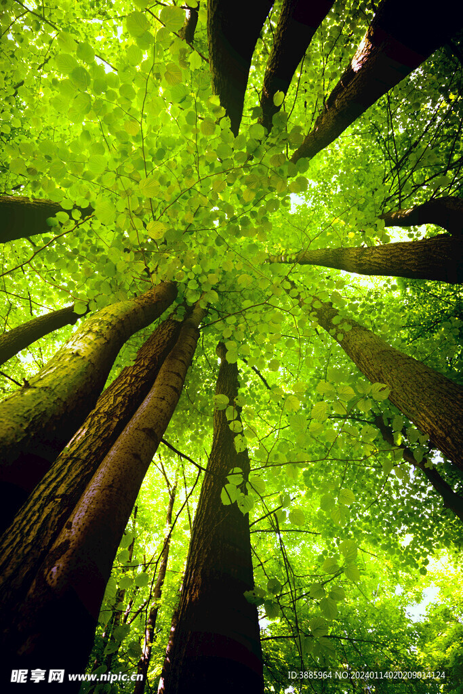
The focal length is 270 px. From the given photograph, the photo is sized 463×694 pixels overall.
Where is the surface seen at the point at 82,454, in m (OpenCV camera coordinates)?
(-0.95, 0.68, 1.70)

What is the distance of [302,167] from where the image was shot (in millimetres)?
1955

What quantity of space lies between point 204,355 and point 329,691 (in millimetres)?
7018

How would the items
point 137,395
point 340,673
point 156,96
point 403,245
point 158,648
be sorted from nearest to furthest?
point 156,96
point 137,395
point 403,245
point 340,673
point 158,648

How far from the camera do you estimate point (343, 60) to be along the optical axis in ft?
16.6

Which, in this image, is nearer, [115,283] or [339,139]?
[115,283]

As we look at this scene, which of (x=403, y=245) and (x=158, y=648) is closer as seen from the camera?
(x=403, y=245)

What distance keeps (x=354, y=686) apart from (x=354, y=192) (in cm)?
899

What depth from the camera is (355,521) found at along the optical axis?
6.37m

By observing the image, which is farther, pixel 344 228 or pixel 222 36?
pixel 344 228

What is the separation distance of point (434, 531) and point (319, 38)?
33.7 feet

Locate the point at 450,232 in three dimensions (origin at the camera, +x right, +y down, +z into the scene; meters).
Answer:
(2.95, -1.55, 3.62)

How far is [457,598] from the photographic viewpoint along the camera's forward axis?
12.5 meters

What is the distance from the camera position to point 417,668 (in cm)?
739

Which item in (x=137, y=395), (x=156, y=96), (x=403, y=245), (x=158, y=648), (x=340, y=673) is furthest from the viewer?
(x=158, y=648)

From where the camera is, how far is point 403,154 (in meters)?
5.71

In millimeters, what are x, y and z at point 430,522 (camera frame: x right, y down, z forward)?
(4613, 4070, 6242)

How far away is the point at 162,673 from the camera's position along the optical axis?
6.19 ft

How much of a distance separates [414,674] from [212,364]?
8.76 metres

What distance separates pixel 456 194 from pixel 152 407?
7414mm

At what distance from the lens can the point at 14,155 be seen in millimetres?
2285

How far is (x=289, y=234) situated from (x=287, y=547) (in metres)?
8.52

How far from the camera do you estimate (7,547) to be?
1228 millimetres
